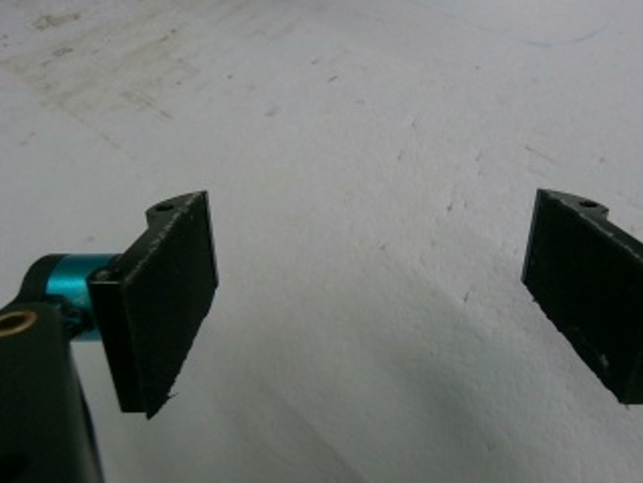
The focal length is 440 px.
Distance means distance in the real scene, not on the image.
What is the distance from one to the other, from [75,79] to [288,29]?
0.318 feet

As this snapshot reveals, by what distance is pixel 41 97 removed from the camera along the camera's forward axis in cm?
18.3

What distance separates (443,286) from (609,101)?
0.116 m

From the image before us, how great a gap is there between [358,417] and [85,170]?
0.127 m

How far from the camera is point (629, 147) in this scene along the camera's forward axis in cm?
15.7

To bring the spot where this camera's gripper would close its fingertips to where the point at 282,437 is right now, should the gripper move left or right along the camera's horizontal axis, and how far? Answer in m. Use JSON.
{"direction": "left", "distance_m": 0.022}

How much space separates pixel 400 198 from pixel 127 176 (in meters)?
0.096

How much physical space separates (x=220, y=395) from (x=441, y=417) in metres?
0.056

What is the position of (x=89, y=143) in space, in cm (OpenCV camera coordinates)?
(-8.7, -3.7, 16.6)

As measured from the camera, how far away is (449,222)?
14.0 cm

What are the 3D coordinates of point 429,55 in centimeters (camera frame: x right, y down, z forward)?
(4.8, -8.3, 19.2)

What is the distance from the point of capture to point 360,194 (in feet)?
0.485

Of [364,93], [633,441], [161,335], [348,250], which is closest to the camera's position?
[161,335]

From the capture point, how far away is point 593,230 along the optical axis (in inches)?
3.31

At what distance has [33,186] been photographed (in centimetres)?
15.5

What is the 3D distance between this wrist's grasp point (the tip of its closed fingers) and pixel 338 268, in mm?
21

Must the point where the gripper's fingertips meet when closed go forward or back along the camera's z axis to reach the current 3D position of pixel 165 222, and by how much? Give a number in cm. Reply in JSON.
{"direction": "back", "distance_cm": 2.4}

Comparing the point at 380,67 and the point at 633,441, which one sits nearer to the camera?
the point at 633,441

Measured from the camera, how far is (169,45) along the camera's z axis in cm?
20.2

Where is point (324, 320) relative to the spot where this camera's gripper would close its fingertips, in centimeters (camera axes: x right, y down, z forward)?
(-1.1, 1.4, 1.0)

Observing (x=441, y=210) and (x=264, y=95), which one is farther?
(x=264, y=95)

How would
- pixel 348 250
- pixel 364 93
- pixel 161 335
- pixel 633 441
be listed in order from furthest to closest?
pixel 364 93, pixel 348 250, pixel 633 441, pixel 161 335

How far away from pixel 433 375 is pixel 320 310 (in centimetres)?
3.5

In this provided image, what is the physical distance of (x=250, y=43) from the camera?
0.659 feet

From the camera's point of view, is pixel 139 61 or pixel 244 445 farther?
pixel 139 61

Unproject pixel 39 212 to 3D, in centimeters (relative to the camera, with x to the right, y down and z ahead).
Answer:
(-9.4, -1.0, 14.8)

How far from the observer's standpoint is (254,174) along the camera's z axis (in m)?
0.155
